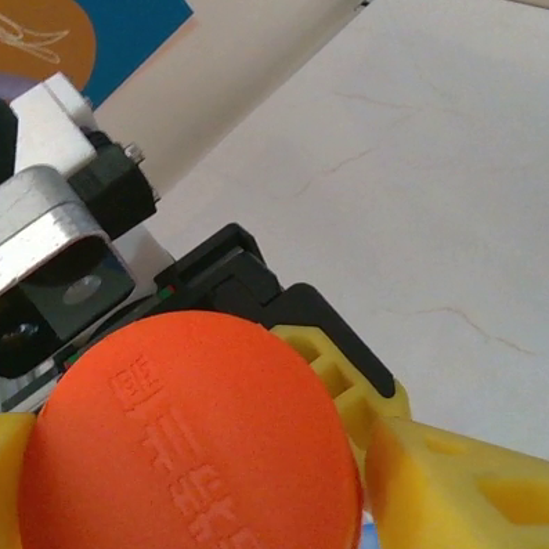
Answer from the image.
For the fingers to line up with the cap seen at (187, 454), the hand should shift 0.3 cm left.
